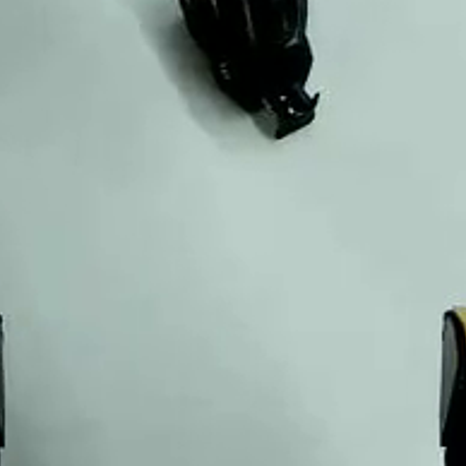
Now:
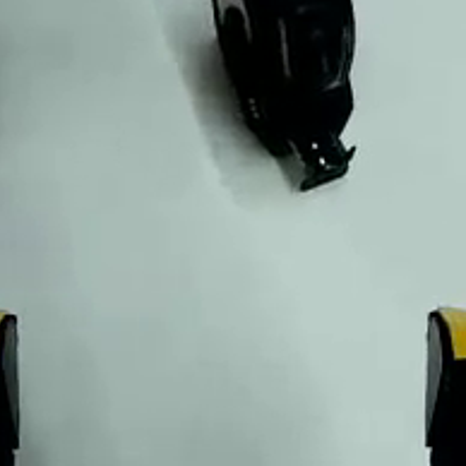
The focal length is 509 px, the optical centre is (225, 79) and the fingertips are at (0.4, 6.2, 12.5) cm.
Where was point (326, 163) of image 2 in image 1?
[294, 112]
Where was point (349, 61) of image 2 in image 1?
[304, 20]
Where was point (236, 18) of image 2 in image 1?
out of view
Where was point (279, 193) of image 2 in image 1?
[257, 143]
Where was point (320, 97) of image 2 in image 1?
[282, 53]
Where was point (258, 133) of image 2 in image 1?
[231, 94]
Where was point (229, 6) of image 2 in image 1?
out of view
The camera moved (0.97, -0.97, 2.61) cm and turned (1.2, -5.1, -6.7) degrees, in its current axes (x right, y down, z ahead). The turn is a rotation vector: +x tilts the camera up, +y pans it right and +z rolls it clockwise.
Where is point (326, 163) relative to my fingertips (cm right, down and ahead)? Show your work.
In image 1: (294, 112)
Lens distortion: small
With the camera's turn undone = (294, 112) rotated by (-1.2, 5.1, 6.7) degrees = (336, 134)
Disparity in y = 134 - 163 = -29 px
Pixels from centre = 134 - 79 = 55 px
Depth = (focal length * move down - pixels from centre * move ahead) / disparity = (509 * (-0.97) - 55 * 2.61) / (-29) = (-493.73 - 143.55) / (-29) = -637.28 / (-29) = 22.0 cm
Right of the camera ~ 4.5 cm
Down from the camera ~ 3.7 cm
Offset = (right, down, depth) - fingertips = (4.5, 3.7, 22.0) - (0.4, 6.2, 12.5) = (4.1, -2.5, 9.5) cm
Would closing now pinch that exact spot? no
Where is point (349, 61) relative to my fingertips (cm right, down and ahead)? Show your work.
In image 1: (304, 20)
Lens distortion: small
With the camera's turn undone = (304, 20) rotated by (-1.2, 5.1, 6.7) degrees = (357, 42)
Disparity in y = 42 - 61 = -19 px
Pixels from centre = 42 - 79 = -37 px
Depth = (focal length * move down - pixels from centre * move ahead) / disparity = (509 * (-0.97) - (-37) * 2.61) / (-19) = (-493.73 - (-96.57)) / (-19) = -397.16 / (-19) = 20.9 cm
Right of the camera = (x - centre x) * depth / focal length = (349 - 225) * 20.9 / 509 = 5.1 cm
Down from the camera = (y - centre y) * depth / focal length = (61 - 79) * 20.9 / 509 = -0.7 cm
Offset = (right, down, depth) - fingertips = (5.1, -0.7, 20.9) - (0.4, 6.2, 12.5) = (4.7, -6.9, 8.4) cm
Would closing now pinch that exact spot? no
